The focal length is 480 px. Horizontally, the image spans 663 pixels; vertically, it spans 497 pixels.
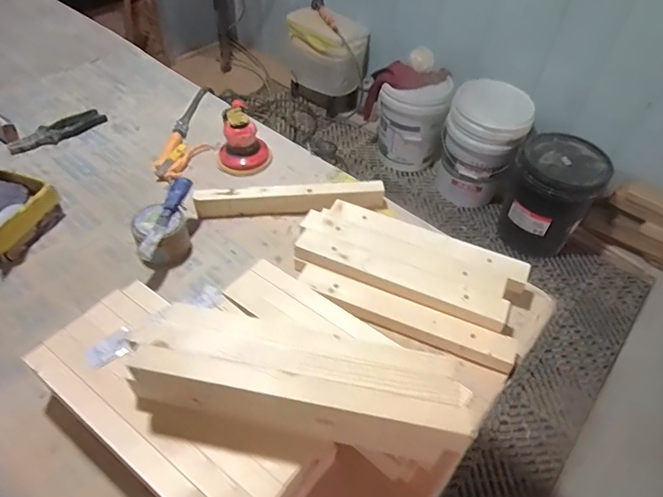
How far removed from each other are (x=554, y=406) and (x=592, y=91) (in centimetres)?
114.0

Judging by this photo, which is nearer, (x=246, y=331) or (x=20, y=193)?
(x=246, y=331)

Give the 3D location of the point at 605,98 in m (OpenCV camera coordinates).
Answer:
(1.006, -0.551, 1.704)

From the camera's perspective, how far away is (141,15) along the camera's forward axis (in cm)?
253.3

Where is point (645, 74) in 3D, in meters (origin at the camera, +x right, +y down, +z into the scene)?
(1.079, -0.597, 1.588)

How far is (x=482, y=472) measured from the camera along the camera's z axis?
1.317m

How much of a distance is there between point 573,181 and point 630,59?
1.513ft

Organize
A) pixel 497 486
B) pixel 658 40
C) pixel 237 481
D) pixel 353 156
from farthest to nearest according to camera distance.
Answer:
pixel 353 156, pixel 658 40, pixel 497 486, pixel 237 481

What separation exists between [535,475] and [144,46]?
2562 millimetres

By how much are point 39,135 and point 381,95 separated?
139.4 cm

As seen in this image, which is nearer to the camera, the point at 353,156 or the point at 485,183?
the point at 485,183

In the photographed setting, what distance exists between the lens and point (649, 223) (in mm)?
1738

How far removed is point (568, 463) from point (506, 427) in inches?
7.55

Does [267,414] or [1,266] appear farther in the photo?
[1,266]

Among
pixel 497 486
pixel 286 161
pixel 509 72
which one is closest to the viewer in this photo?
pixel 286 161

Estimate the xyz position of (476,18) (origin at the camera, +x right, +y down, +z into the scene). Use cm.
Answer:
(62.3, -98.7, 201.5)

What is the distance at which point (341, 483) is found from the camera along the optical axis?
57.6cm

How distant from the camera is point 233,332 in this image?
1.792 ft

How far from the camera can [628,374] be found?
5.066 feet

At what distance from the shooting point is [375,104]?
81.11 inches

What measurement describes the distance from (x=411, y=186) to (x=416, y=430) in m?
1.622

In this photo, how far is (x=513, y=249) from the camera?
1848 mm

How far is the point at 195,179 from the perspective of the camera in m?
0.987
